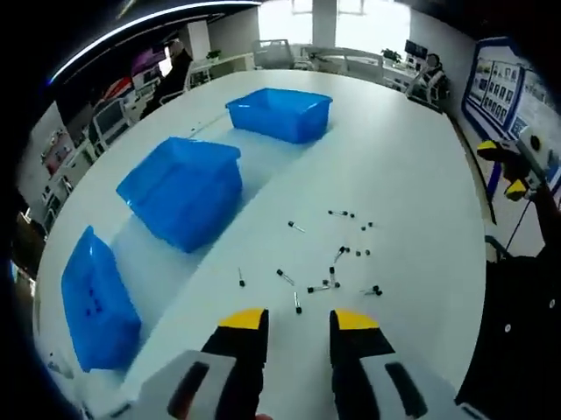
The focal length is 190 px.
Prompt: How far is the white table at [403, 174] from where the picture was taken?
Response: Its depth is about 0.232 m.

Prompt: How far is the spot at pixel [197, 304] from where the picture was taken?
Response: Its depth is about 0.146 m.

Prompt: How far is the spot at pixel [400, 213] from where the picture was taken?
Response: Its depth is about 0.194 m.

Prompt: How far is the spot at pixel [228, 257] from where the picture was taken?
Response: Its depth is about 0.172 m.

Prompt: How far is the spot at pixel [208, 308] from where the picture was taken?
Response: Its depth is about 0.144 m.

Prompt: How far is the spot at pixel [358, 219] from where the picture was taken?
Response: Its depth is about 0.192 m.

